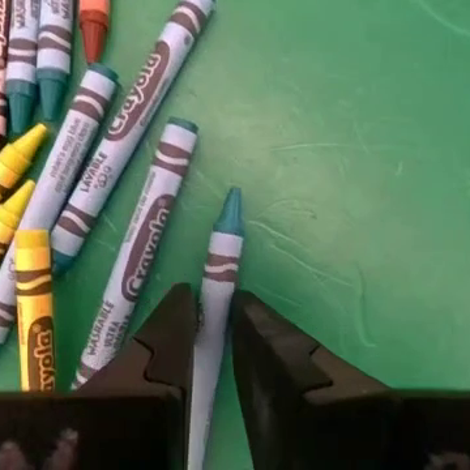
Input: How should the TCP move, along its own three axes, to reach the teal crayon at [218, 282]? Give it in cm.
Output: right 0.1 cm, up 0.9 cm and back 0.2 cm
